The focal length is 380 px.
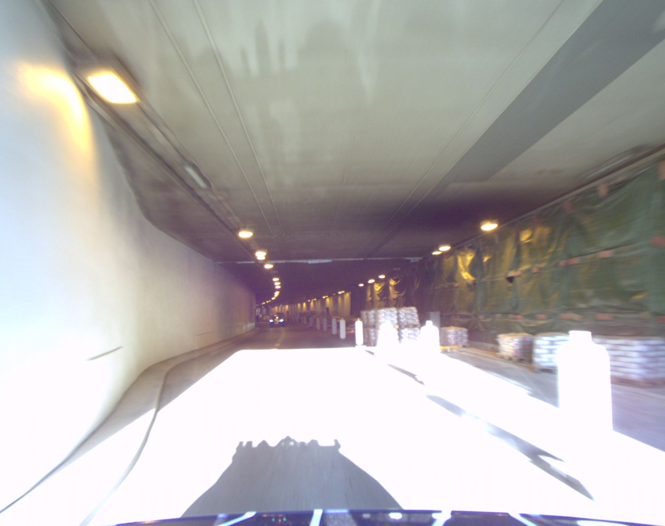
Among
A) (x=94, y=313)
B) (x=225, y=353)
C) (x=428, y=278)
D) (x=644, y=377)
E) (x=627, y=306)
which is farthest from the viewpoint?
(x=428, y=278)

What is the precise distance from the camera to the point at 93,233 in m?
5.40

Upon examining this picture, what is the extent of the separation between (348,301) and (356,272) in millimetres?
22837

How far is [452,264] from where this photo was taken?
18.1 meters

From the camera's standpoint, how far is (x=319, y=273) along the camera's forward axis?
87.9ft

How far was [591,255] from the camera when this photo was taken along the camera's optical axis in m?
9.47

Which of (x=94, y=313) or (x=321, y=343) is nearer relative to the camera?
(x=94, y=313)

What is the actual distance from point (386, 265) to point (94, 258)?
19.3m

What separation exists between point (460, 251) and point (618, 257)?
8.86 metres

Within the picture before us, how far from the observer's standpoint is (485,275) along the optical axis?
14796 millimetres

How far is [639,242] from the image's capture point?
26.5ft

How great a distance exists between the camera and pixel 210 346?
60.1ft

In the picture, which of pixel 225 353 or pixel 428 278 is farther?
pixel 428 278

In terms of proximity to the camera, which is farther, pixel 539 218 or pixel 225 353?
pixel 225 353

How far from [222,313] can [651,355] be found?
1914 centimetres

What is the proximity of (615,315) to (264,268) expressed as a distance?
17.8 m

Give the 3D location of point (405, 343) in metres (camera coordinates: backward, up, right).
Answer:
(-15.78, -3.42, 3.04)

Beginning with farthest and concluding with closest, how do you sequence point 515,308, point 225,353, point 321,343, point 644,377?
point 321,343 → point 225,353 → point 515,308 → point 644,377

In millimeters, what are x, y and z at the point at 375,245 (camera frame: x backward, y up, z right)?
(-16202, 669, 1766)

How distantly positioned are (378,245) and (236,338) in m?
12.9

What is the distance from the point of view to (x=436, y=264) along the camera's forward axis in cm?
2029

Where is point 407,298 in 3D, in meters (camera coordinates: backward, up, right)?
(-25.46, -2.46, 4.97)

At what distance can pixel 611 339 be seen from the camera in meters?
8.48
